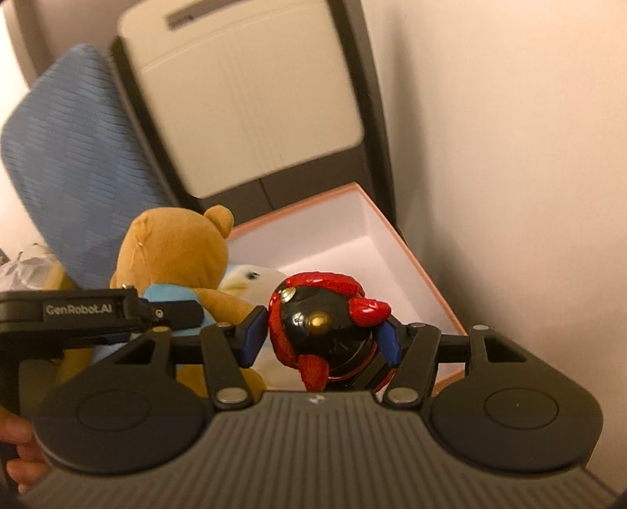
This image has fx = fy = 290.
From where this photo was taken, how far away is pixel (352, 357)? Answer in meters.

0.120 m

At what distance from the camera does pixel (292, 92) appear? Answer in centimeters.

35.1 cm

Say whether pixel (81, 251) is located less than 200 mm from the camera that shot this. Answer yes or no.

no

